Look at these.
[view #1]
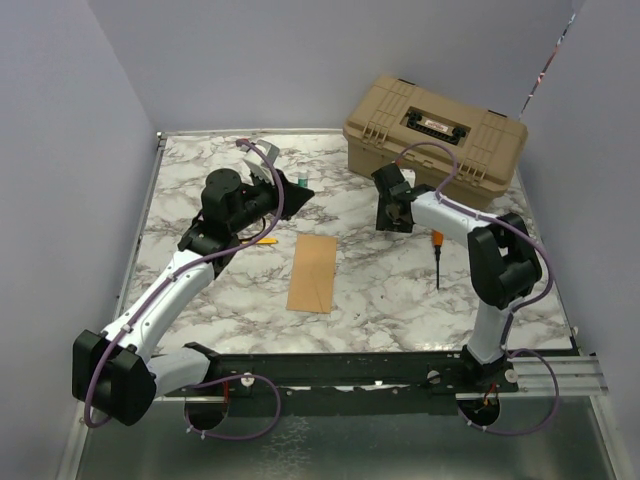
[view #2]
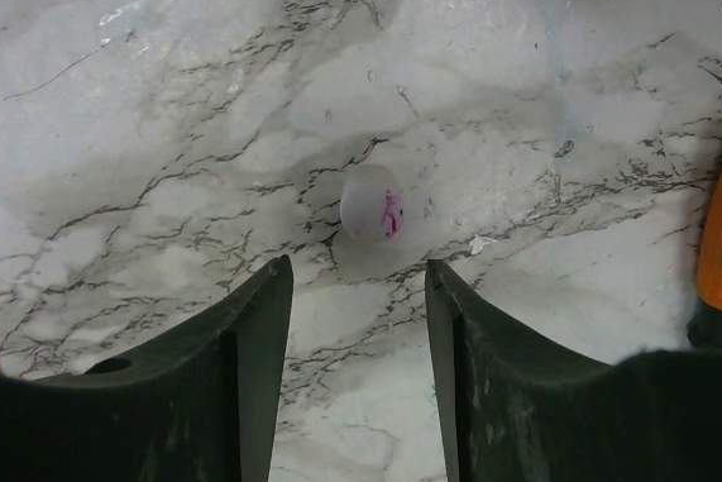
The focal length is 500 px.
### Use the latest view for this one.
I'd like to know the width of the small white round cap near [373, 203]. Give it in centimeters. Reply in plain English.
About 2.0 centimetres, judging by the image.

